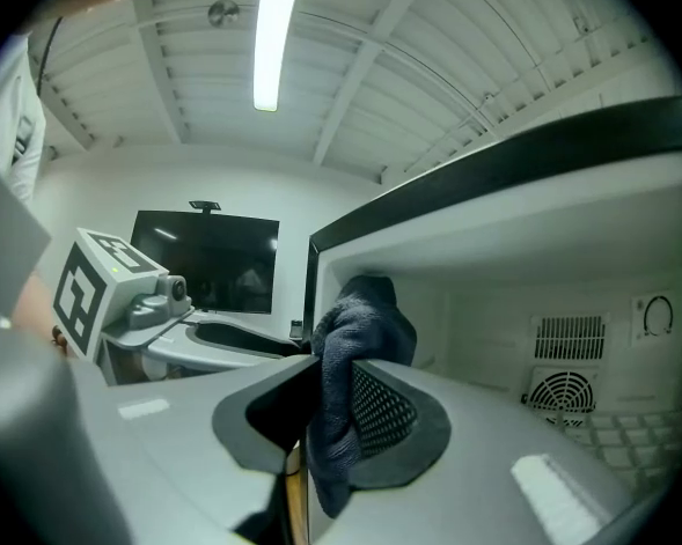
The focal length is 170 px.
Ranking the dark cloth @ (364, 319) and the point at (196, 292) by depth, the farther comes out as the point at (196, 292).
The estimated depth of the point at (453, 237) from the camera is 63 millimetres.
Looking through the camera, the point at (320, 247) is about 135 millimetres away.
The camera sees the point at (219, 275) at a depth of 1106 millimetres.
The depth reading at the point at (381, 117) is 1432 millimetres.
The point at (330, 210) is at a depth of 1894 millimetres.
